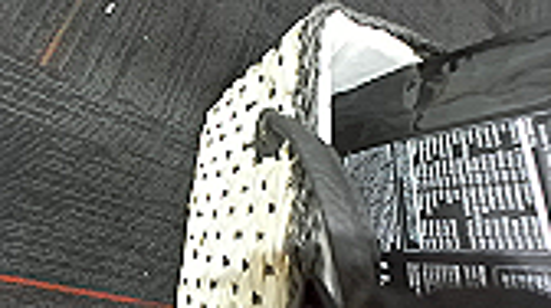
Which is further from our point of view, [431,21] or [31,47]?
[431,21]

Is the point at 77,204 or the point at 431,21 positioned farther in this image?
the point at 431,21

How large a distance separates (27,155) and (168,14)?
0.216 m

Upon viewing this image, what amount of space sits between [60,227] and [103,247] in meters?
0.043

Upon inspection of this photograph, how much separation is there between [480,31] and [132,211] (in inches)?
34.03

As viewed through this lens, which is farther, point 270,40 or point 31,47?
point 270,40

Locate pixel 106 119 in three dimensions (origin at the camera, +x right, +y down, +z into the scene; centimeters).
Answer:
(-17.5, -4.5, 31.0)

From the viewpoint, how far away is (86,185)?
0.970 feet

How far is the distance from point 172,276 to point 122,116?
185mm

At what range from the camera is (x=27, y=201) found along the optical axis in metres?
0.272

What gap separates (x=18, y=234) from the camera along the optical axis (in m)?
0.266

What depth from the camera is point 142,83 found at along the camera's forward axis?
33.0 centimetres

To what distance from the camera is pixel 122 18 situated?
32.7cm

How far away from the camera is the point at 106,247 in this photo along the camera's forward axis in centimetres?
29.8

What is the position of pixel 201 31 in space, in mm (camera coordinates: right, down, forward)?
(-88, -166, 370)

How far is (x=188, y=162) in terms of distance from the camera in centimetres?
34.6

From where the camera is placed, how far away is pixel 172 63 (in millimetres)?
348

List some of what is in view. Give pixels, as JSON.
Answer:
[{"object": "basket", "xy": [237, 214]}]
